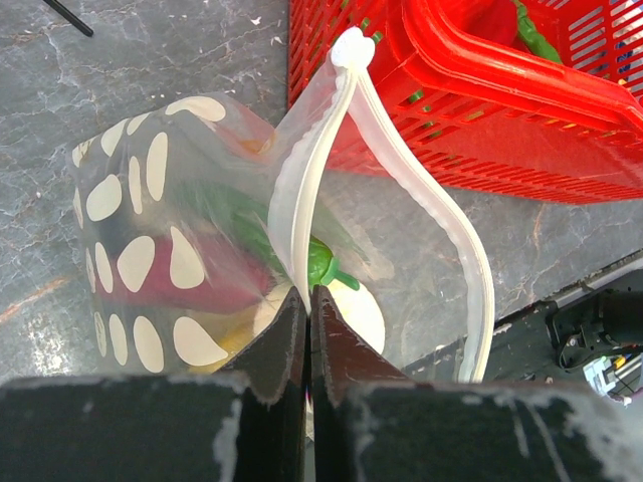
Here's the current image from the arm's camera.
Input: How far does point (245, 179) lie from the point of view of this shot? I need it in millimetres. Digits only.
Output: 173
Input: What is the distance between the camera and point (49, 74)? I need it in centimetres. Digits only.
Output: 31.9
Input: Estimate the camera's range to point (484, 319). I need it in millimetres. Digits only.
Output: 199
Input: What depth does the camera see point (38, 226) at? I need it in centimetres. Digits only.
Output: 30.4
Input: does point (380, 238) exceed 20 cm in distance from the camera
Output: Yes.
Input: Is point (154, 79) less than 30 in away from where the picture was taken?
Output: Yes.
